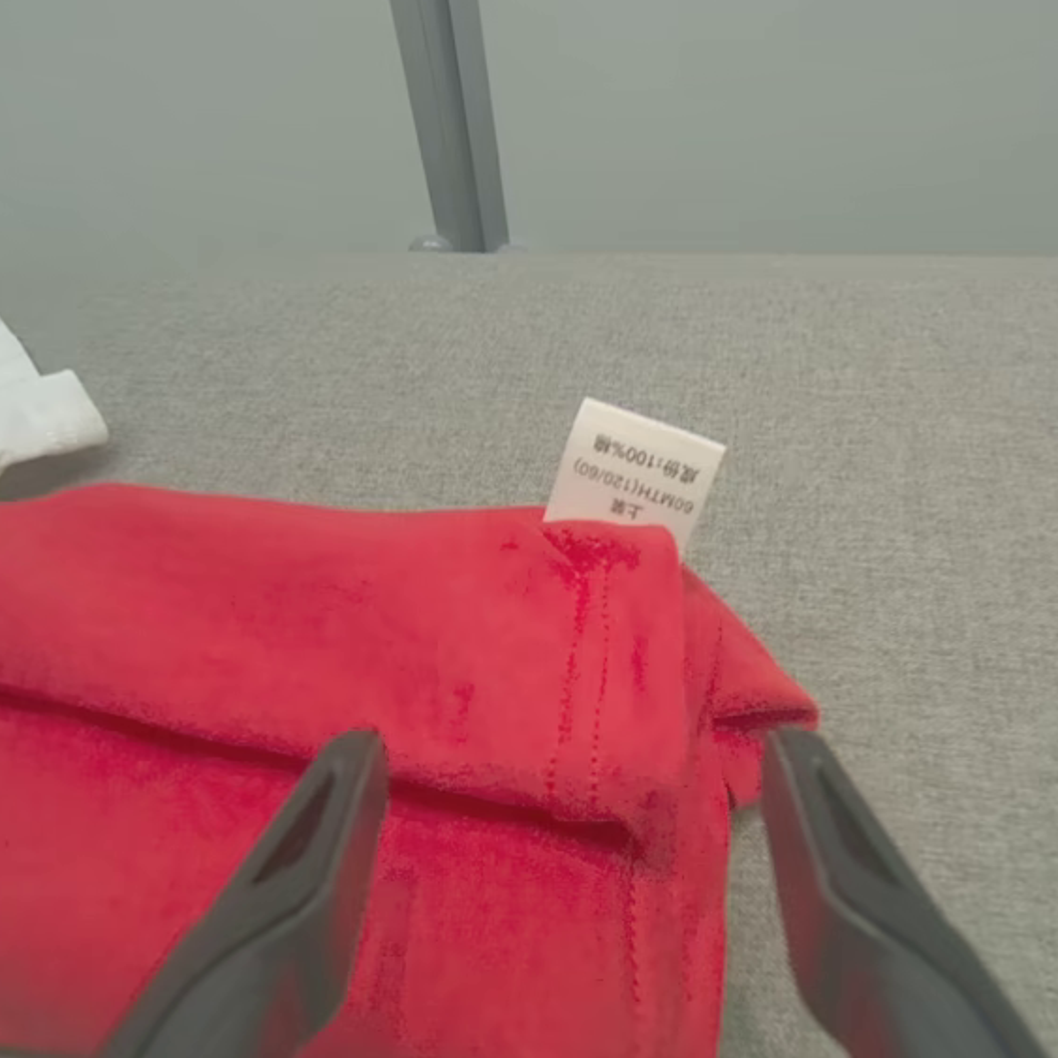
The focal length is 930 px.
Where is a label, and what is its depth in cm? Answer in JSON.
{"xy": [634, 465], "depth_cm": 15.6}
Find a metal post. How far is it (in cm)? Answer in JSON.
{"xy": [440, 91], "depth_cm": 59.4}
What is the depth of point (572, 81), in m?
0.559
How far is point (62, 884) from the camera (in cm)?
13.6
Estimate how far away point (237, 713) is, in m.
0.139
